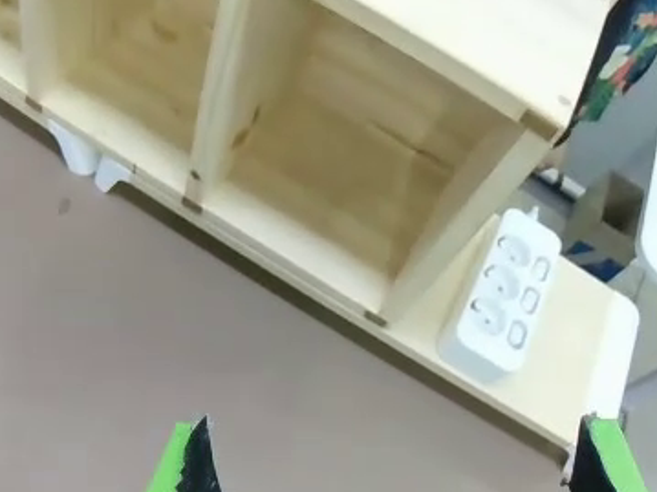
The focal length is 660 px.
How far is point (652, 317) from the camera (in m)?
2.060
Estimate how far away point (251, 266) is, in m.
0.628
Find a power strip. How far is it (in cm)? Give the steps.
Pixel: (511, 302)
Edges: (472, 281), (539, 315)
Size in the image = √((539 - 472)² + (315 - 281)²) = 75 px
Physical size ≈ 7.2 cm
Distance from the camera = focal length × physical size / size in the image = 660 × 7.2 / 75 = 63.4 cm
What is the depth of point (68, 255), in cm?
56.8
